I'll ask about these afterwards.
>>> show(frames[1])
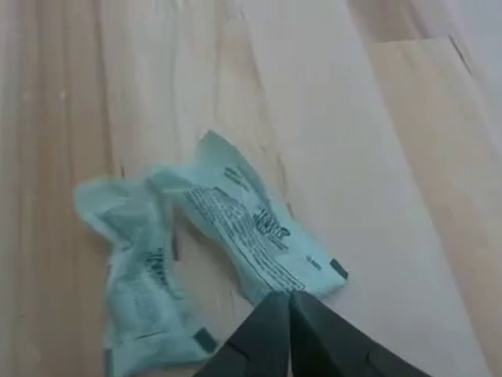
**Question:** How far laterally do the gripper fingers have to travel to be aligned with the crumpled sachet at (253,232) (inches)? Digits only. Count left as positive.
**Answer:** 0.4

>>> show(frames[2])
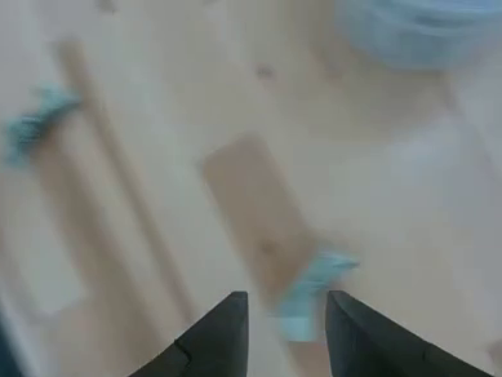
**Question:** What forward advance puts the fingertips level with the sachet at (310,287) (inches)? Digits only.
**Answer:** 3.8

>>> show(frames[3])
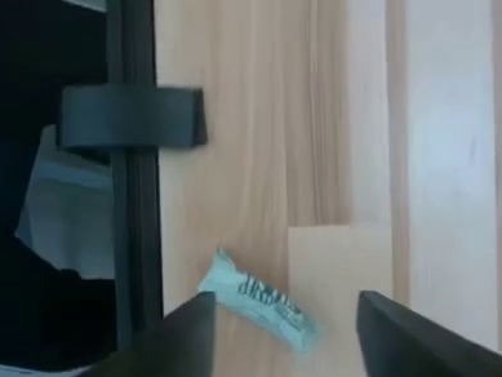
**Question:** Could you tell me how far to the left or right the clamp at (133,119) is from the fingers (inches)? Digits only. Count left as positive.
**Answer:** 2.3

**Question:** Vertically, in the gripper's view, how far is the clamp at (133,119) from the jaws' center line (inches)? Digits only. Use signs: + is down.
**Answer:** -1.6

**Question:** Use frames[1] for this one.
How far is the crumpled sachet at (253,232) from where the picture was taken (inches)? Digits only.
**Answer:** 4.7

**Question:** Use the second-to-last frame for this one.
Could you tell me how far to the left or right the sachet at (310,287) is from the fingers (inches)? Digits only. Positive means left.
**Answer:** -0.8

